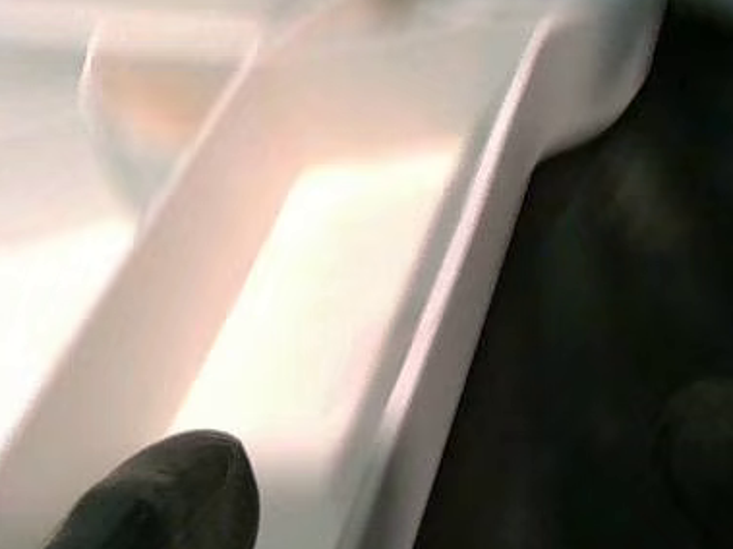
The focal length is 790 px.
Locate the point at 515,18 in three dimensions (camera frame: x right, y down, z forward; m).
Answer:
(0.035, -0.060, 0.187)

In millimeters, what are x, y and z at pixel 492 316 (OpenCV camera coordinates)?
(29, 10, 177)

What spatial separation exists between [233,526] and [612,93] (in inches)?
6.12

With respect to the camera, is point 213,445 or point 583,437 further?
point 583,437

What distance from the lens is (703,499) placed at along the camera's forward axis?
91 mm

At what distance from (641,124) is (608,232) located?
0.131ft

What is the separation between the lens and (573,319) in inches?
6.80

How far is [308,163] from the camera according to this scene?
0.695 feet

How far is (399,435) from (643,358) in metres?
0.06

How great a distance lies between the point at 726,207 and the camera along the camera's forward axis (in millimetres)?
188

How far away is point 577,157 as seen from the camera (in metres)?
0.20

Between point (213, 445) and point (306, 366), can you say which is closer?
point (213, 445)

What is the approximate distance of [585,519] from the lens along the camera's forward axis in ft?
0.47

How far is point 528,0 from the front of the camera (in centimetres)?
18.7

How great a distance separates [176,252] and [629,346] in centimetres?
10.0

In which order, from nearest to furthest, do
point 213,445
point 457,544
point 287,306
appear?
point 213,445 < point 457,544 < point 287,306

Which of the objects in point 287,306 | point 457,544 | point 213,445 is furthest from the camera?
point 287,306

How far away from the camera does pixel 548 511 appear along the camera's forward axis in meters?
0.14

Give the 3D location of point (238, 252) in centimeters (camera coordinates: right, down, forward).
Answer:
(-3.1, -0.5, 19.1)

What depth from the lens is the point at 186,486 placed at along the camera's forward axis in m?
0.08

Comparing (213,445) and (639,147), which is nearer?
(213,445)

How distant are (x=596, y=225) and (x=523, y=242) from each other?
1.8 cm

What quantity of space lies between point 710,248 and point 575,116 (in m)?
0.05
